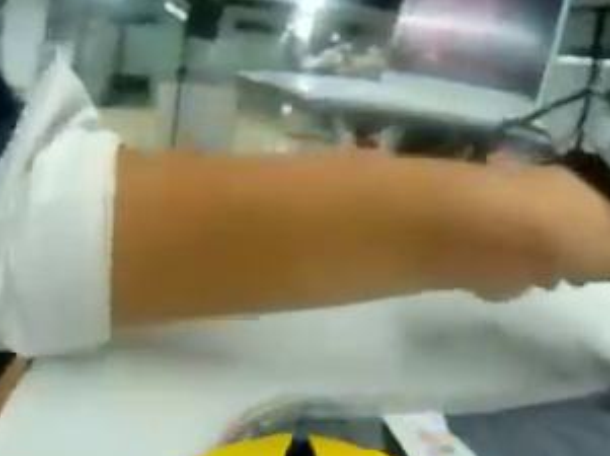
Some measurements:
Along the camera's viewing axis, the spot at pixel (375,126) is 345 mm out.
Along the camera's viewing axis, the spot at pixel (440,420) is 171 mm out.
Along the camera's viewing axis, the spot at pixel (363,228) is 147 mm out.
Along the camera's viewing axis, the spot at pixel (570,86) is 3796 mm out.
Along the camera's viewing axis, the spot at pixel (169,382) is 170 mm out.
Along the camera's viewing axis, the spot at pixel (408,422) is 168 mm out.
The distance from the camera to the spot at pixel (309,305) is 165 mm.
